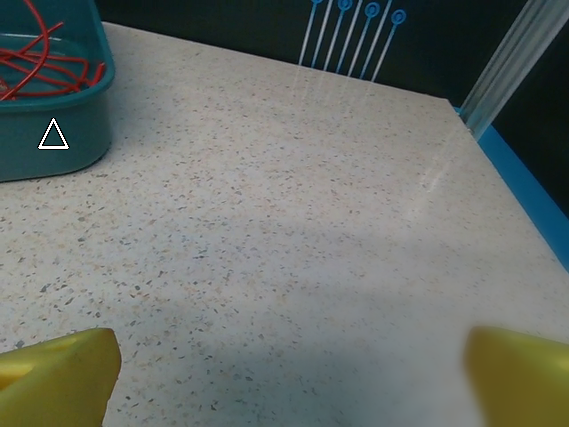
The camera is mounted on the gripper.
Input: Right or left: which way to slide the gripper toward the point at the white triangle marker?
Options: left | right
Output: left
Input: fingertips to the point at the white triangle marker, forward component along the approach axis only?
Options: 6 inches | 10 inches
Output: 6 inches
